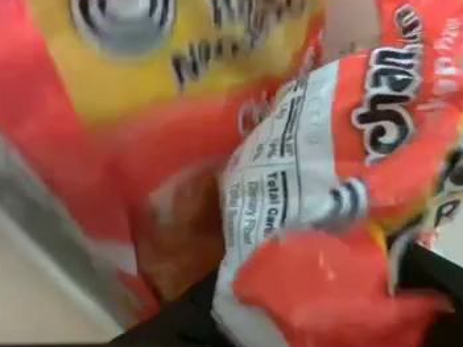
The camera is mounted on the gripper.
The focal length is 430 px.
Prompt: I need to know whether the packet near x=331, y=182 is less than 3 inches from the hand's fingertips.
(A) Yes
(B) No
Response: A

